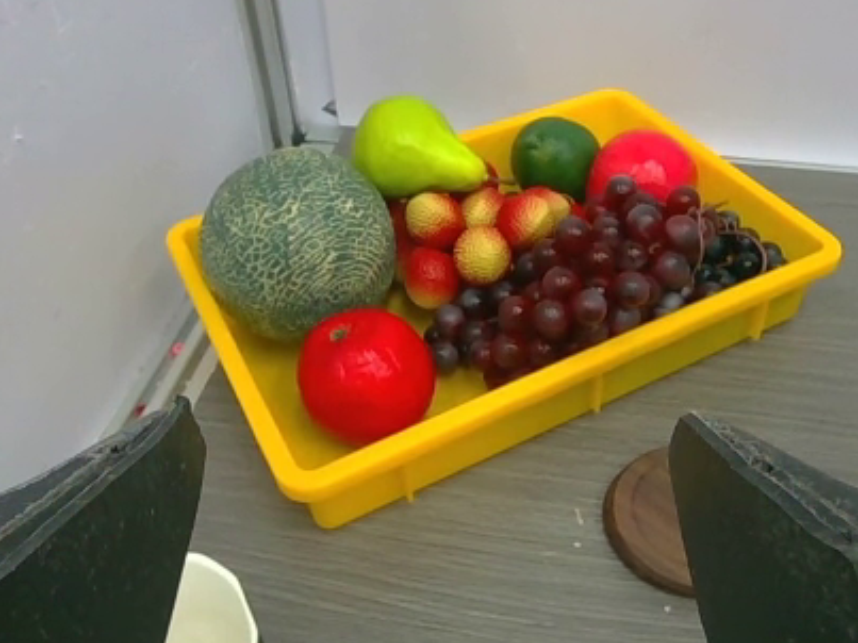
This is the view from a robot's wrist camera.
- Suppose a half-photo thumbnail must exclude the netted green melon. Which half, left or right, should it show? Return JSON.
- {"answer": "right"}
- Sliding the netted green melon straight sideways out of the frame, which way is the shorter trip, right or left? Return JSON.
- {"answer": "left"}
